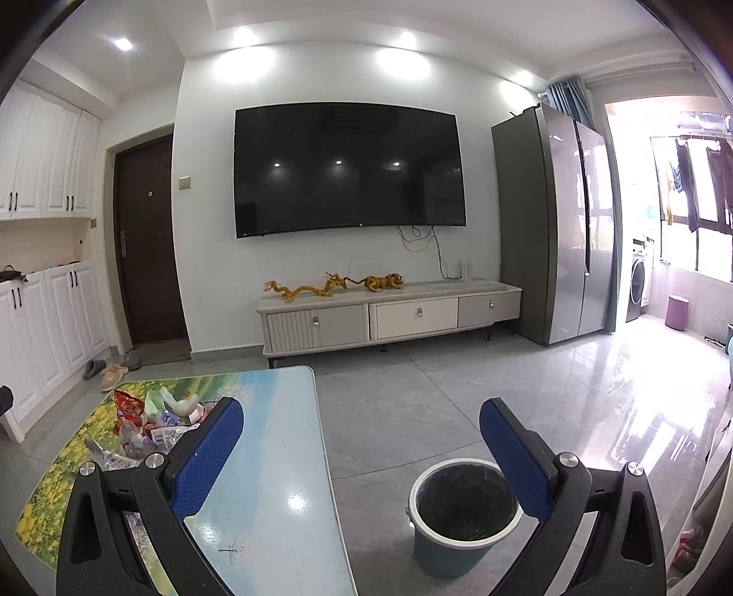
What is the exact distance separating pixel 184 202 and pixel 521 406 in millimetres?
2302

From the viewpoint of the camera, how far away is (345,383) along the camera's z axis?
150.8cm

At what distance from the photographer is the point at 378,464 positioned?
91.1 centimetres

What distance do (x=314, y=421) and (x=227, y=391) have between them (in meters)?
0.236

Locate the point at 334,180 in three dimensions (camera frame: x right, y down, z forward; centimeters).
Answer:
(-17.5, -87.3, 161.7)

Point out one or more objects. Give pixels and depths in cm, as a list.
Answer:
- bin [463,518]: 56.6 cm

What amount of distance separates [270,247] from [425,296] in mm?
1032

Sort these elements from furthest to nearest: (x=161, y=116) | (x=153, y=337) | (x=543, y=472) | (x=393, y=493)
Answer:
(x=153, y=337)
(x=161, y=116)
(x=393, y=493)
(x=543, y=472)

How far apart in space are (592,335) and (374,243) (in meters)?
2.018

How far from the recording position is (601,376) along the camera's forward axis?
48.88 inches

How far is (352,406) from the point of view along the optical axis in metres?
1.280

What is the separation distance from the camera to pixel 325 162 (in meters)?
1.569

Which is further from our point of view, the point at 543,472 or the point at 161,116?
the point at 161,116

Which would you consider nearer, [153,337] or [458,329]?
[458,329]

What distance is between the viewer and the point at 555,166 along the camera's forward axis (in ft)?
4.375

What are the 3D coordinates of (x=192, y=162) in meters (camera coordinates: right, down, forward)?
(-1.138, -1.050, 1.427)

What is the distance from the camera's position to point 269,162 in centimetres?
148.5

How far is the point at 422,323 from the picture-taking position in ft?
5.806
